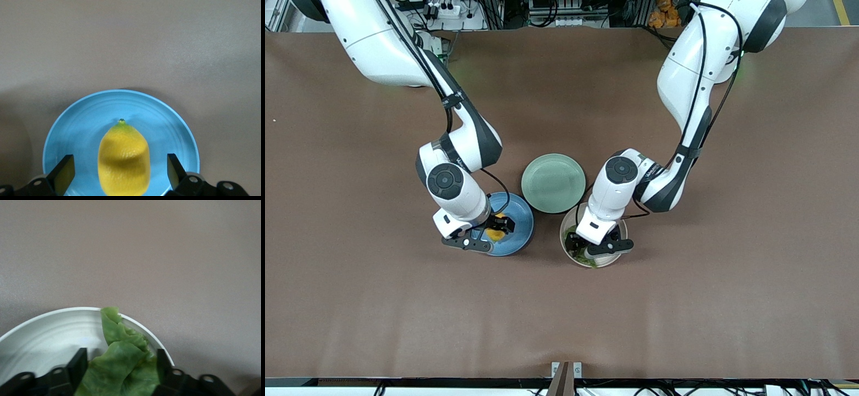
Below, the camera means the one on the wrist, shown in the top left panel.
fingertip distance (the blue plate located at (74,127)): 80 mm
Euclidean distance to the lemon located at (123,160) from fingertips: 9 mm
